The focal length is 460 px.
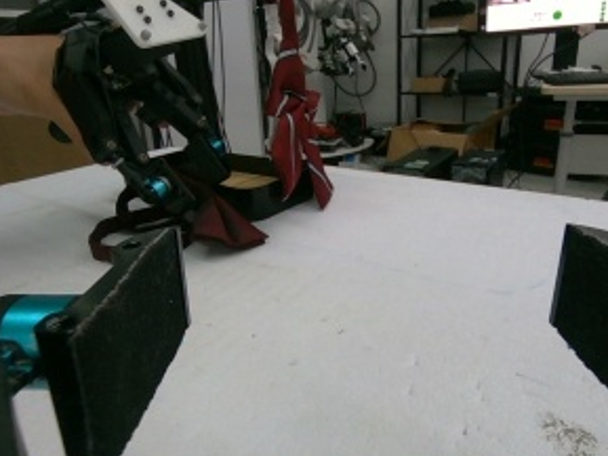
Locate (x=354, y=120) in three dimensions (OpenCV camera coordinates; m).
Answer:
(0.369, -0.779, 3.320)

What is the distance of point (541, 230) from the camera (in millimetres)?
338

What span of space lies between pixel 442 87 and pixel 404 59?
48.9 cm

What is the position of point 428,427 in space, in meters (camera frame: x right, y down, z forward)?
(0.047, 0.076, 0.171)

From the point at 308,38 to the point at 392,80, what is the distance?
0.69m

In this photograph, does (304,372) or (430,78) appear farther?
(430,78)

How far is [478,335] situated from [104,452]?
19.4cm

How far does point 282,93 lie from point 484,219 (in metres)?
0.19

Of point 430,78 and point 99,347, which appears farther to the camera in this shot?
point 430,78

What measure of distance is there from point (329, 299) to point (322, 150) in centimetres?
274.7

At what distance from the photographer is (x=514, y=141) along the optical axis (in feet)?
8.77

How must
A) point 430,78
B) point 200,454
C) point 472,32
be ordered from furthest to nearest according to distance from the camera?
point 430,78, point 472,32, point 200,454

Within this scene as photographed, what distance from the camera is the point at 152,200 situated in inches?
13.24

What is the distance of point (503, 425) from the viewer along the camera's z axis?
16.9cm

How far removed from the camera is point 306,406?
186 millimetres

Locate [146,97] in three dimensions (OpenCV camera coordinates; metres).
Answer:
(-0.118, -0.098, 0.348)

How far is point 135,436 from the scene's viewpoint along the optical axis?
7.03 inches

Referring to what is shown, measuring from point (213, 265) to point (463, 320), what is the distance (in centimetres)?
17.0

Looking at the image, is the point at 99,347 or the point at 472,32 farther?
the point at 472,32

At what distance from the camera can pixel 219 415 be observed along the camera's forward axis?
7.33 inches

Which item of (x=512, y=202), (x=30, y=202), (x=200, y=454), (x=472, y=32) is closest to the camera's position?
(x=200, y=454)

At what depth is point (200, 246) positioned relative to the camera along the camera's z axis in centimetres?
35.0

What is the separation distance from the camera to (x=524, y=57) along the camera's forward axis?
2.80 meters
